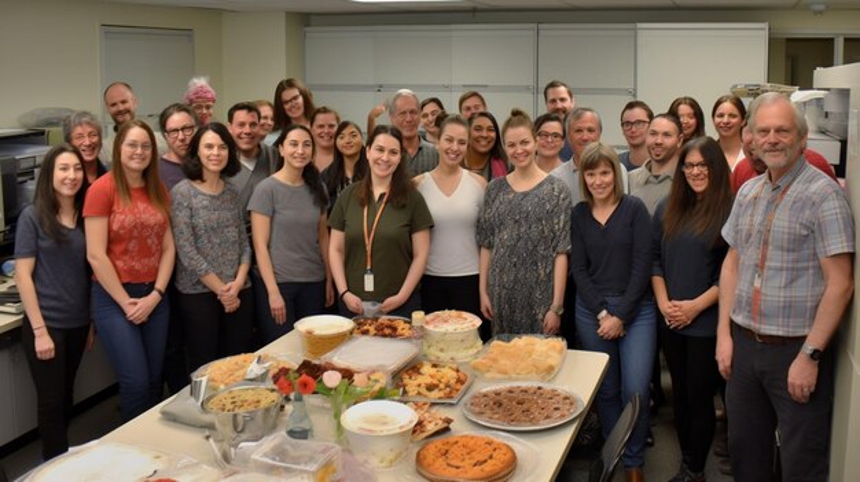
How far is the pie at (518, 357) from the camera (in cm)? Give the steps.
Edges: (470, 362), (563, 362)
Physical size ≈ 32.7 cm
Size in pixels = 563 − 470 = 93 px
Focal length ≈ 820 px
Depth = focal length × physical size ÷ size in pixels = 820 × 32.7 ÷ 93 = 288.3 cm
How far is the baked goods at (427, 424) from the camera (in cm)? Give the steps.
Edges: (407, 403), (449, 428)
Physical size ≈ 14.6 cm
Size in pixels = √((449 − 407)² + (428 − 403)²) = 49 px
Depth = focal length × physical size ÷ size in pixels = 820 × 14.6 ÷ 49 = 244.3 cm
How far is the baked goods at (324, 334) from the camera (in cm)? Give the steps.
Edges: (293, 330), (353, 329)
Physical size ≈ 22.1 cm
Size in pixels = √((353 − 293)² + (330 − 329)²) = 60 px
Depth = focal length × physical size ÷ size in pixels = 820 × 22.1 ÷ 60 = 302.0 cm
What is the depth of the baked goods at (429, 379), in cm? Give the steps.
Edges: (398, 376), (467, 386)
Physical size ≈ 23.2 cm
Size in pixels = √((467 − 398)² + (386 − 376)²) = 70 px
Depth = focal length × physical size ÷ size in pixels = 820 × 23.2 ÷ 70 = 271.8 cm
